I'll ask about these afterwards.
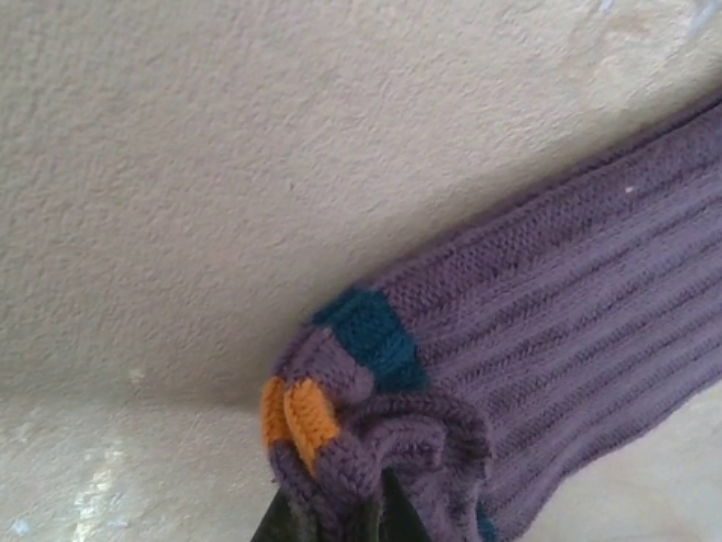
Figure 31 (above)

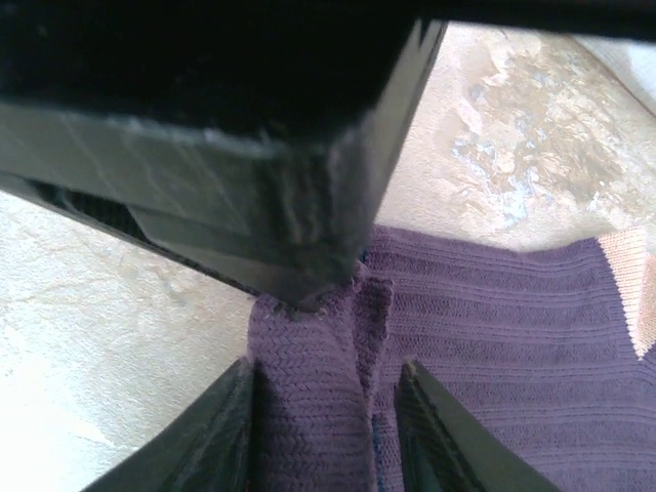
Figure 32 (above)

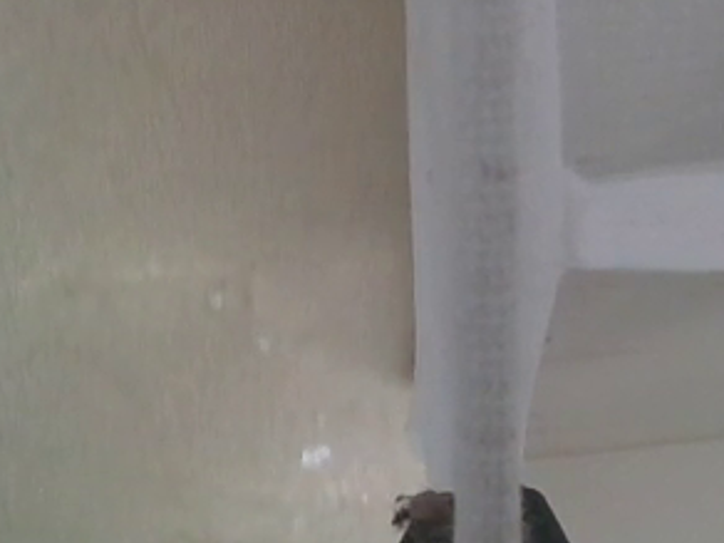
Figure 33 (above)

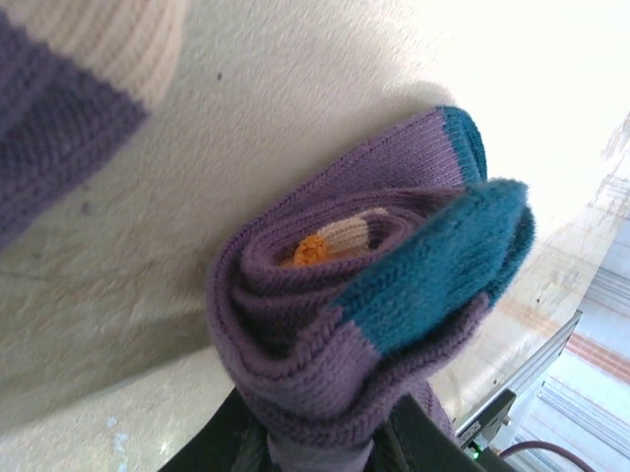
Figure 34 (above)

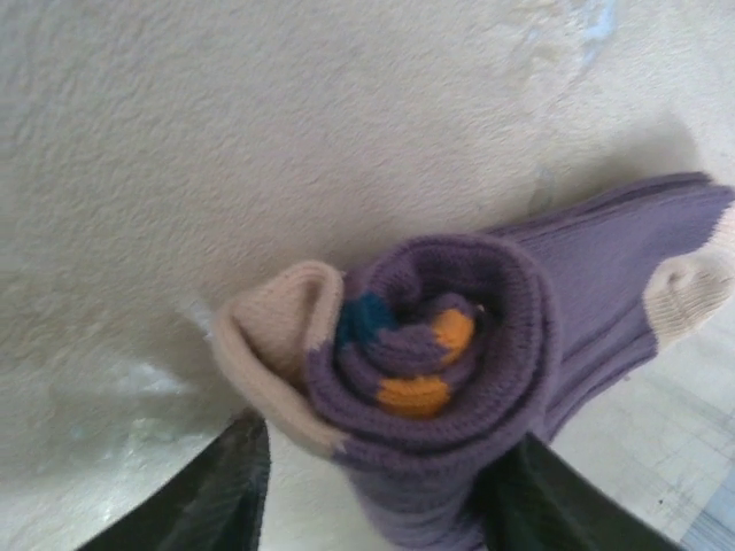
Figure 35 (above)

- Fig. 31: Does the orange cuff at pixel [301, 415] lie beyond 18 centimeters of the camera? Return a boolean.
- False
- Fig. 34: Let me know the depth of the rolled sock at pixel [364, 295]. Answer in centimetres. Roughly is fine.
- 6 centimeters.
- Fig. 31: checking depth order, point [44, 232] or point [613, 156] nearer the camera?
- Point [44, 232].
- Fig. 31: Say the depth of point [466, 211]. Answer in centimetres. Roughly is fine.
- 10 centimeters.
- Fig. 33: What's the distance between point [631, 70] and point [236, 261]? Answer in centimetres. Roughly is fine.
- 8 centimeters.
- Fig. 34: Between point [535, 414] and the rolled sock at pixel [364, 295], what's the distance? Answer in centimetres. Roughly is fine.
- 72 centimeters.
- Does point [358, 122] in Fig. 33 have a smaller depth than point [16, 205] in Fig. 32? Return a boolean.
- False
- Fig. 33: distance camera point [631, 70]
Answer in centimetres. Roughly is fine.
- 16 centimeters.
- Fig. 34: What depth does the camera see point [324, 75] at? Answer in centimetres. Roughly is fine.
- 8 centimeters.
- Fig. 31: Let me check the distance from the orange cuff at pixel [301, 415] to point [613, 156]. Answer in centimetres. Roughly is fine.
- 7 centimeters.
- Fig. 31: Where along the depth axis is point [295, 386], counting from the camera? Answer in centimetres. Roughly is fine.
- 8 centimeters.
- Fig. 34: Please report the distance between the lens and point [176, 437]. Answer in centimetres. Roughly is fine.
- 10 centimeters.
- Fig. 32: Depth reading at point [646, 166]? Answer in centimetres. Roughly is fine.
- 19 centimeters.
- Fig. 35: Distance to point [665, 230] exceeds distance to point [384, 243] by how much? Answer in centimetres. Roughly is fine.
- 3 centimeters.
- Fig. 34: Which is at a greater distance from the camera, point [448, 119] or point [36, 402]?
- Point [448, 119].
